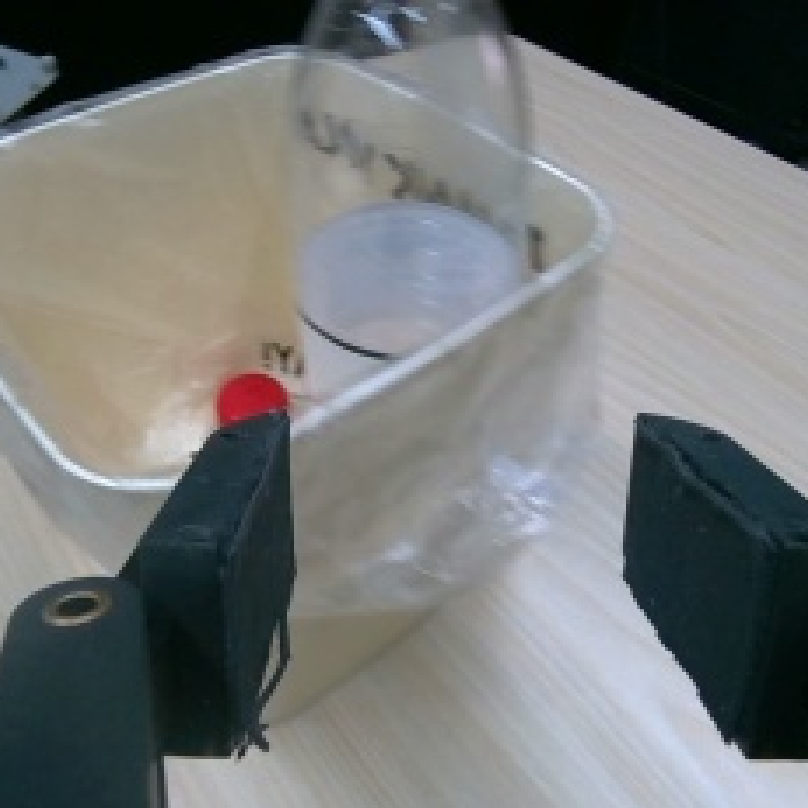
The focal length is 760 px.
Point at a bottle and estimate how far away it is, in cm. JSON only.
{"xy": [407, 166], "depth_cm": 16.4}
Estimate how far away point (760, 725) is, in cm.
7.4
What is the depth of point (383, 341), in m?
0.19
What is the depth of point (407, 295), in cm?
17.9
